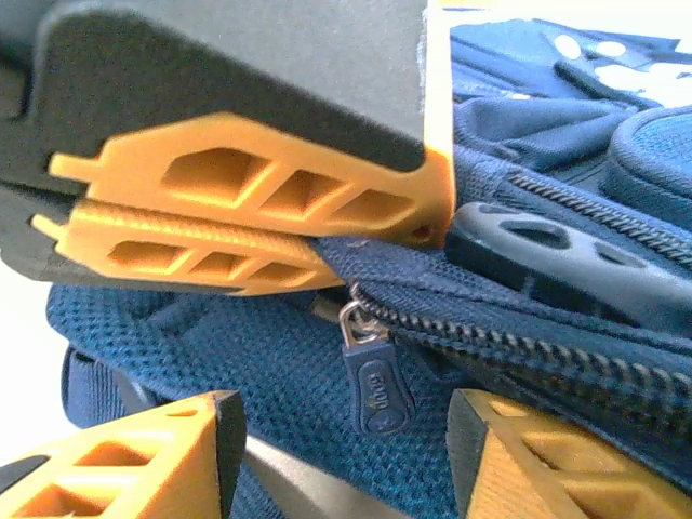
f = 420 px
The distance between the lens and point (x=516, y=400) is 8 cm.
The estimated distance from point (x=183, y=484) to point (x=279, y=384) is 5 cm.
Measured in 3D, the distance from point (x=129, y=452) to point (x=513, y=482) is 6 cm.
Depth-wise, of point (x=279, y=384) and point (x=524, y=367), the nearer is point (x=524, y=367).
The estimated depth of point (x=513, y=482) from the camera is 6 cm.
